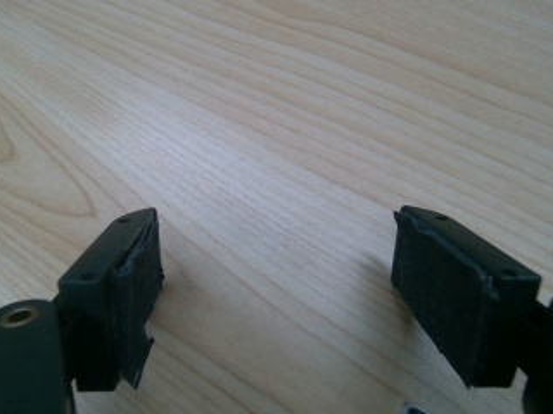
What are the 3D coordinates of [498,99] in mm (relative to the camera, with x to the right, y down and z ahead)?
(84, -41, 150)

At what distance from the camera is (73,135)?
0.13 m

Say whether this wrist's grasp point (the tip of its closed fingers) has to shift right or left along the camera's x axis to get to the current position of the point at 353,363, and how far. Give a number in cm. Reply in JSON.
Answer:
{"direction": "right", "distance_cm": 2.0}

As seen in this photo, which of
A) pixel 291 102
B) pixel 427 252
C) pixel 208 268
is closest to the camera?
pixel 427 252

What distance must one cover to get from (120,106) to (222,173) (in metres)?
0.05

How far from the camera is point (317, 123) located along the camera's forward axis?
0.14 metres

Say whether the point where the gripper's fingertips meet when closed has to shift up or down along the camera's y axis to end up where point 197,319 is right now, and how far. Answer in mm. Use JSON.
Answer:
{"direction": "down", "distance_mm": 24}

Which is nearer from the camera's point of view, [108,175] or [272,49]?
[108,175]

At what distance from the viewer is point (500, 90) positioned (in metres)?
0.15

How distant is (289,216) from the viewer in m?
0.12

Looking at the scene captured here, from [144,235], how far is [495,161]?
119 mm

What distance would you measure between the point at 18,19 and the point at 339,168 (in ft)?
0.52

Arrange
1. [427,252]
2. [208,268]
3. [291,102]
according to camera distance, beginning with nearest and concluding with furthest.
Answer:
[427,252]
[208,268]
[291,102]

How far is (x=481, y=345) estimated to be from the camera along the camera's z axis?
6.8cm

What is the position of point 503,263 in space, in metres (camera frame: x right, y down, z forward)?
(0.039, 0.010, 0.068)

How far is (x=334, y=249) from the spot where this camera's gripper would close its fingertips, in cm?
1.9

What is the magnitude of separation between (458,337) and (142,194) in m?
0.09

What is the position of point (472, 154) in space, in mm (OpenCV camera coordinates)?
(67, -18, 136)

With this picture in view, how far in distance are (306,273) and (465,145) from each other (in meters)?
0.08

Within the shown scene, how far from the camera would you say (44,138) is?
0.13 m

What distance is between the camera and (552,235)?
4.78 inches

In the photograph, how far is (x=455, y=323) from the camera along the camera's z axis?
73 mm

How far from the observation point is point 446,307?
0.247 ft

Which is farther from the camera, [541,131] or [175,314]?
[541,131]

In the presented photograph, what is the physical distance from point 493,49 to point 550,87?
2.7 cm

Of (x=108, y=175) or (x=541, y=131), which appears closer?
(x=108, y=175)

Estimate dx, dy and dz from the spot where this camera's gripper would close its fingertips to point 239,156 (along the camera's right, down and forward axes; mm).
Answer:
(-12, -24, 15)
